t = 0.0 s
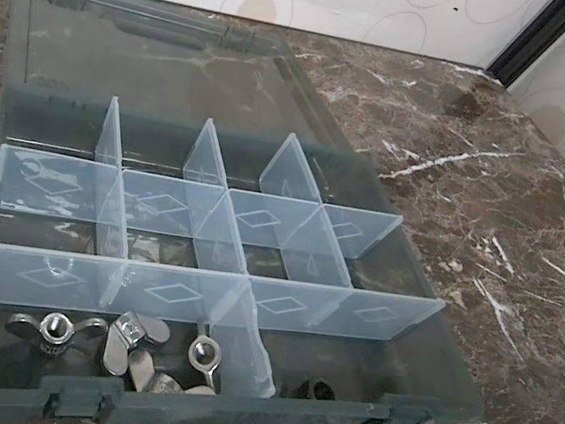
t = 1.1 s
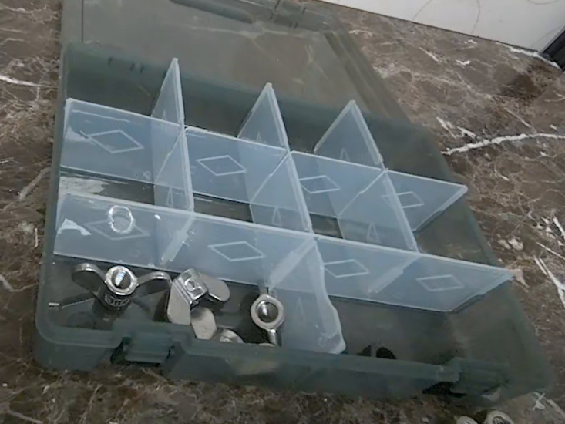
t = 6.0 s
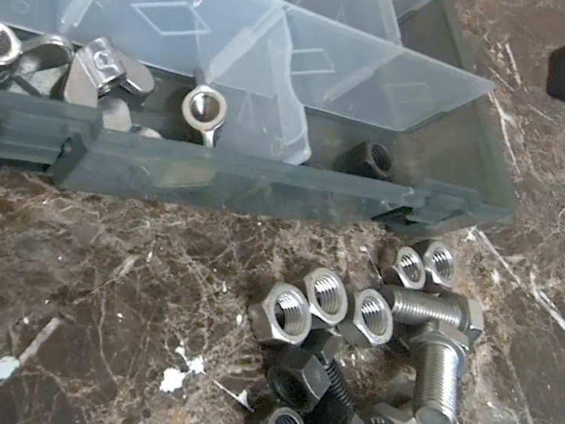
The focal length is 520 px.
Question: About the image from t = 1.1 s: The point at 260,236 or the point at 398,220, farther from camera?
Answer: The point at 398,220

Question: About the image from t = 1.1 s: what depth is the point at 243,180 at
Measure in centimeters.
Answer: About 36.0 cm

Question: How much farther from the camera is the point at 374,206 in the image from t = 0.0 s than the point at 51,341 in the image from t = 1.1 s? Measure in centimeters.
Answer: 23.4 cm

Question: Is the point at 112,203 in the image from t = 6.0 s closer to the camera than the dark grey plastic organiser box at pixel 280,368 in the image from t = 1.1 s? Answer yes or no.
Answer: Yes

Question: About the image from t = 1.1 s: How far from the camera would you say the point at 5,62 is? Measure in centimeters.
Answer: About 34.5 cm

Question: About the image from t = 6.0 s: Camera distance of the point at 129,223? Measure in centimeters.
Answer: About 20.1 cm

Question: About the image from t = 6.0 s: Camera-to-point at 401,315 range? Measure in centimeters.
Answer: About 27.7 cm

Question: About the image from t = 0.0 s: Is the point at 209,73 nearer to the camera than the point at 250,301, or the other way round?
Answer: The point at 250,301

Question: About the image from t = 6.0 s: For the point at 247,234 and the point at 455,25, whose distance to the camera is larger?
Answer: The point at 455,25

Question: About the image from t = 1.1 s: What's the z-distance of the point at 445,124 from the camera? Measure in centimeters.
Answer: About 59.6 cm

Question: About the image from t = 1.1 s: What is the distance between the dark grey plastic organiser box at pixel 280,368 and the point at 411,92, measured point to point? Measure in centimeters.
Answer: About 40.2 cm

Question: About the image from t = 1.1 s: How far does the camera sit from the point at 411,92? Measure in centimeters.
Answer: About 60.4 cm

